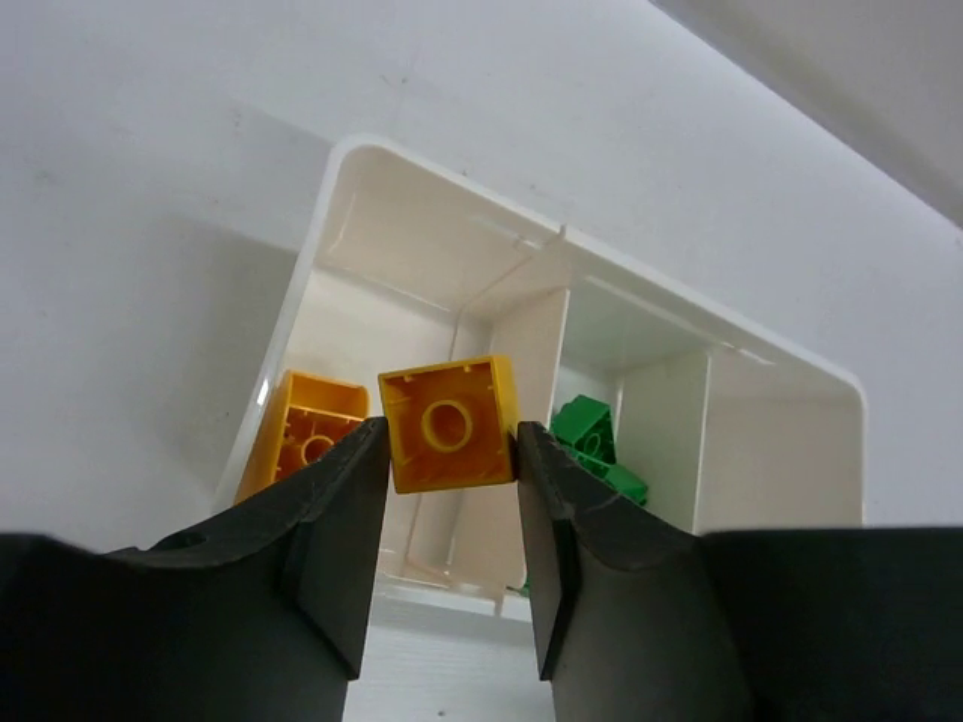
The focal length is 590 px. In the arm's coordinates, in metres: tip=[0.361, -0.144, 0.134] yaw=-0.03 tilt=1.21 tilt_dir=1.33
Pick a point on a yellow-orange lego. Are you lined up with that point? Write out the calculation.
Yellow-orange lego: at (453, 412)
Where the gripper would land if lowered straight down: (461, 433)
Gap right in the picture ~ -0.005 m
Gap up in the picture ~ 0.004 m
Picture right, in the arm's axes = (cos(yaw), sin(yaw)) = (cos(-0.03), sin(-0.03)) = (1.000, -0.030)
Picture up, in the arm's axes = (-sin(yaw), cos(yaw)) = (0.030, 1.000)
Move = gap right * picture right + gap up * picture up = -0.005 * (1.000, -0.030) + 0.004 * (0.030, 1.000) = (-0.005, 0.004) m
Goal = tip + move = (0.361, -0.144) + (-0.005, 0.004) = (0.356, -0.140) m
Length of the move = sqrt((-0.005)**2 + 0.004**2) = 0.006 m
Lined up (within 0.02 m)? 0.006 < 0.02, so yes
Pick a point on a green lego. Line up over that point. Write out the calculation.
Green lego: at (583, 421)
Where the gripper would land if lowered straight down: (461, 433)
Gap right in the picture ~ 0.107 m
Gap up in the picture ~ 0.025 m
Picture right, in the arm's axes = (cos(yaw), sin(yaw)) = (cos(-0.03), sin(-0.03)) = (1.000, -0.030)
Picture up, in the arm's axes = (-sin(yaw), cos(yaw)) = (0.030, 1.000)
Move = gap right * picture right + gap up * picture up = 0.107 * (1.000, -0.030) + 0.025 * (0.030, 1.000) = (0.108, 0.022) m
Goal = tip + move = (0.361, -0.144) + (0.108, 0.022) = (0.469, -0.122) m
Length of the move = sqrt(0.108**2 + 0.022**2) = 0.110 m
Lined up to begin with (within 0.02 m)? 0.110 >= 0.02, so no
